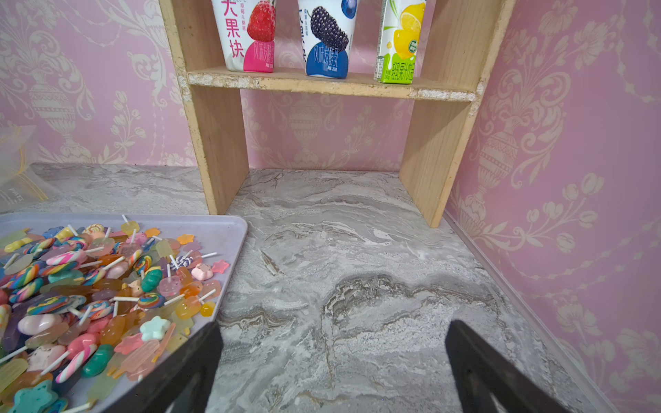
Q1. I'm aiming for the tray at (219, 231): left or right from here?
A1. left

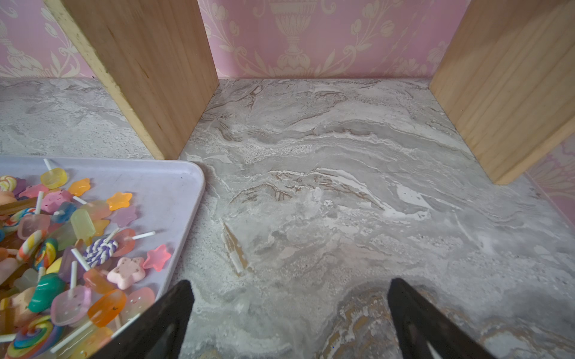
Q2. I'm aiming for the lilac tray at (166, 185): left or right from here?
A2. left

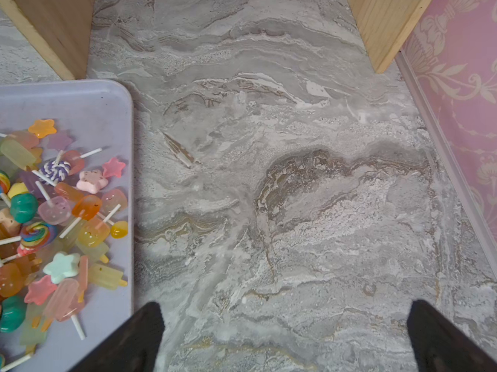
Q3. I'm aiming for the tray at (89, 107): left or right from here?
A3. left

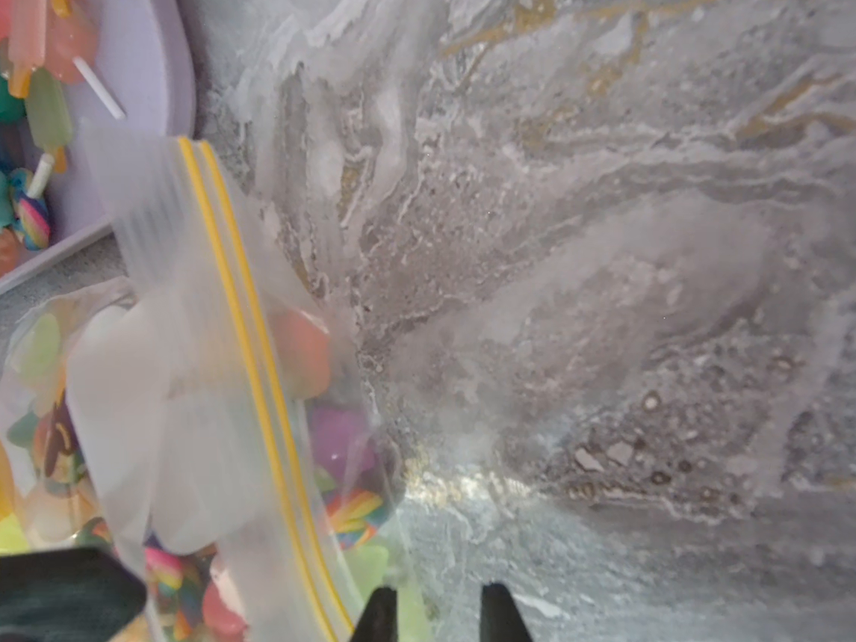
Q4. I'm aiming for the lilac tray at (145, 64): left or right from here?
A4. left

